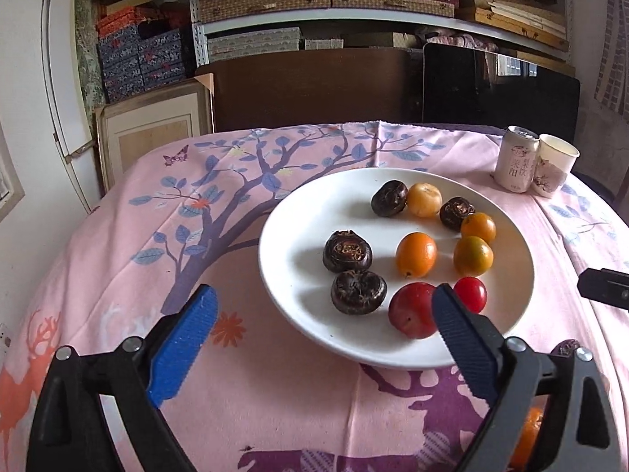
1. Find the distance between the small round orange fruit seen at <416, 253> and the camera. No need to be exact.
22 centimeters
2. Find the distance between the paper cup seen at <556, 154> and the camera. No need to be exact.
28 centimeters
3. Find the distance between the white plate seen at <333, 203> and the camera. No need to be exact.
31 centimeters
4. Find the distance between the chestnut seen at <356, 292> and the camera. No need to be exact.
19 centimeters
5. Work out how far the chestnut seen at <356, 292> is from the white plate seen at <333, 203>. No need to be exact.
14 centimeters
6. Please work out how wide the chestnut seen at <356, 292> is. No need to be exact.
4 centimeters
